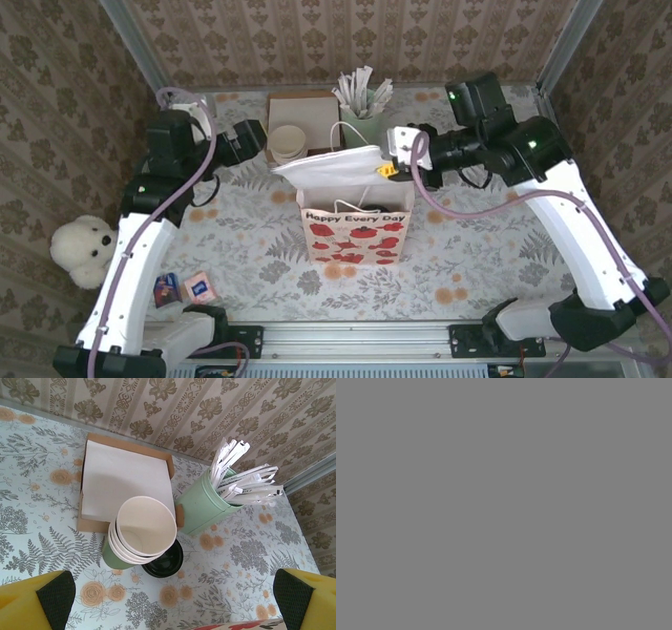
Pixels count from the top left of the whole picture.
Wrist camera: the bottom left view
> How far must the arm move sideways so the gripper is aligned with the takeout coffee located at (147,527)?
left 4.1 centimetres
> How far forward until the jaws are level with the takeout coffee located at (147,527)?
approximately 23.0 centimetres
